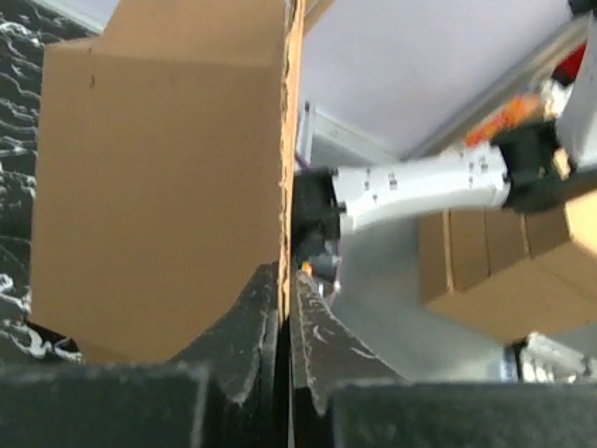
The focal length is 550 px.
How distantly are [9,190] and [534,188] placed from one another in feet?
1.85

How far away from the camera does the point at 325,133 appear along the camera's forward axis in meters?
0.91

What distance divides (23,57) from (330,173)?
0.41m

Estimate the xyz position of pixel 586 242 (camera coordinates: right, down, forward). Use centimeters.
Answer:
(34.3, 2.2, 65.4)

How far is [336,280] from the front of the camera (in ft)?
2.46

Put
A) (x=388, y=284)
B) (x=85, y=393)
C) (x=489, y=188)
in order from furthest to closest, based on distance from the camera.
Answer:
(x=388, y=284), (x=489, y=188), (x=85, y=393)

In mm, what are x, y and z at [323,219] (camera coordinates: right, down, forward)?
(28, -5, 600)

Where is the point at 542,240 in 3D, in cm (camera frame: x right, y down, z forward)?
(30.3, 2.1, 68.2)

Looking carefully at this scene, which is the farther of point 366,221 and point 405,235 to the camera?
point 405,235

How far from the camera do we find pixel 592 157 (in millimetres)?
578

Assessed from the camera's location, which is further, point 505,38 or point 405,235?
point 405,235

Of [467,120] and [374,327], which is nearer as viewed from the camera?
[374,327]

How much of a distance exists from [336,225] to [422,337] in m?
0.28

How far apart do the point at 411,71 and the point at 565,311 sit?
0.42m

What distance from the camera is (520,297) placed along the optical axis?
0.76 m

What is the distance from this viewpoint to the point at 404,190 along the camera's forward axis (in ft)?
2.00

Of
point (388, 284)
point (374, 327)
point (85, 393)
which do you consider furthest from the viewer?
point (388, 284)

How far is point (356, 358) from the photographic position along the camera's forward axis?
8.8 cm

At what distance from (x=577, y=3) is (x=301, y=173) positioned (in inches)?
12.43

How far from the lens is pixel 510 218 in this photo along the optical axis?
2.437 ft

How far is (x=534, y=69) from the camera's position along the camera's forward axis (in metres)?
0.80

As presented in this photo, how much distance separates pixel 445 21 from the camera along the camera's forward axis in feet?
2.52

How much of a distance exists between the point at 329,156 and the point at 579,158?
0.40m
